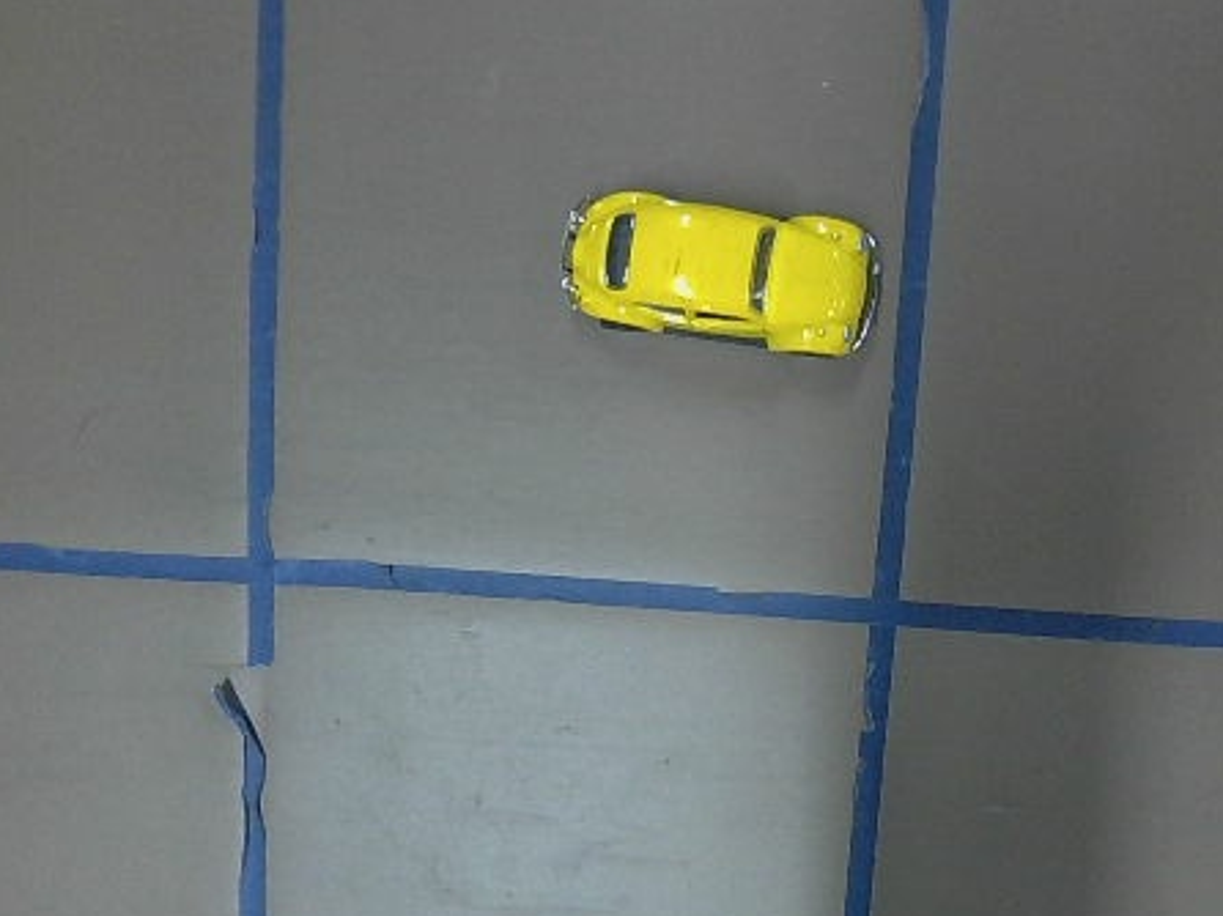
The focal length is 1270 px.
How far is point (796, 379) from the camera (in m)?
0.471
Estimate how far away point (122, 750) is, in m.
0.500
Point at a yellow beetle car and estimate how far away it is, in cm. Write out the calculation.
Position in the image: (648, 261)
Endpoints: (562, 250), (875, 294)
Apparent size = sqrt((875 - 562)^2 + (294 - 250)^2) = 316 px
True size: about 11.2 cm
Distance = focal length * true size / apparent size = 1270 * 11.2 / 316 = 45.0 cm
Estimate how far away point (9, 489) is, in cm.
48.7
